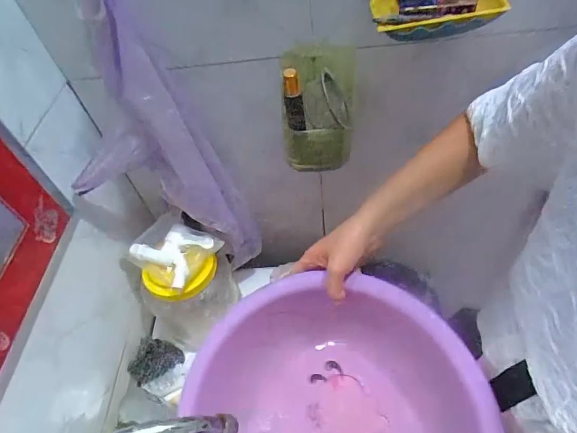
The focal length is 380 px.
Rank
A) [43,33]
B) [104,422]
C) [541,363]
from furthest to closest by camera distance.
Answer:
[104,422] > [43,33] > [541,363]

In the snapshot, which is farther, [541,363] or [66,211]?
[66,211]

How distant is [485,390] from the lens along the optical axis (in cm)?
40.6

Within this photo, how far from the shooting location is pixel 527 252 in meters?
0.341

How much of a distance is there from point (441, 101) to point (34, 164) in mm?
512

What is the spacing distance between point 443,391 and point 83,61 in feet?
1.911

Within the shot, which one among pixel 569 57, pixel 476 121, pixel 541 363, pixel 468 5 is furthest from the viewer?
pixel 476 121

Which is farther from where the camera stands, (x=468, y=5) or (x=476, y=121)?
(x=476, y=121)

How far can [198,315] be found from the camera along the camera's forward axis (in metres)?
0.588

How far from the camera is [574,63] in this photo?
25.9 cm

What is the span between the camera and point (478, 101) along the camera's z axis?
408 millimetres

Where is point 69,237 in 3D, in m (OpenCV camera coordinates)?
(-0.260, 0.025, 0.465)

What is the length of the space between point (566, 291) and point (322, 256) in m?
0.238

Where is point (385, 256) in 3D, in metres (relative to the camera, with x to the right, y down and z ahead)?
(0.110, 0.045, 0.430)

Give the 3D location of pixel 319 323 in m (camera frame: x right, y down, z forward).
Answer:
(0.043, 0.147, 0.526)

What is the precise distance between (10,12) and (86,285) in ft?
1.044

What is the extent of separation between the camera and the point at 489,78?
0.513 meters

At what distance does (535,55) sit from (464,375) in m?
0.413

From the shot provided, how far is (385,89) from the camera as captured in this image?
19.68 inches

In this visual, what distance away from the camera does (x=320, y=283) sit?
0.464 m

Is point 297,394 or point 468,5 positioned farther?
point 297,394

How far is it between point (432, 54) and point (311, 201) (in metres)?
0.291

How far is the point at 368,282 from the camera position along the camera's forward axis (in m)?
0.436
